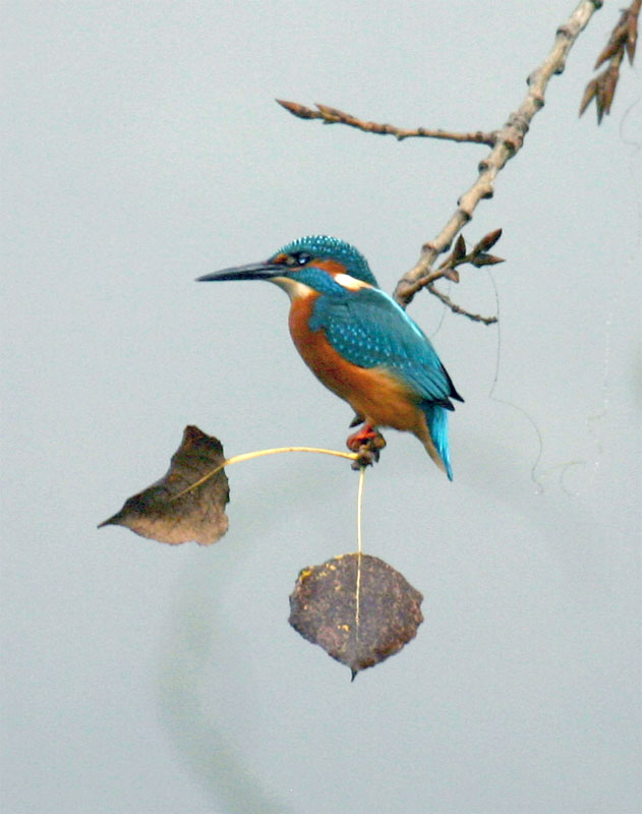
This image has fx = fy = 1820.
i need the depth for the curved thin stem located at [259, 455]
(1) 47 centimetres
(2) 70 centimetres
Answer:
2
Based on this photo, what's the distance between the kingfisher located at [360, 341] and the small twig located at [384, 129]?
(1) 5 centimetres
(2) 27 centimetres
(3) 16 centimetres
(4) 9 centimetres
Answer:
4
Please report the distance between the lens and the small twig located at [384, 129].
(1) 142 centimetres
(2) 79 centimetres
Answer:
2
What is the distance between the curved thin stem located at [259, 455] and point [209, 509], measured point to point?
(1) 3 centimetres
(2) 5 centimetres
(3) 7 centimetres
Answer:
1
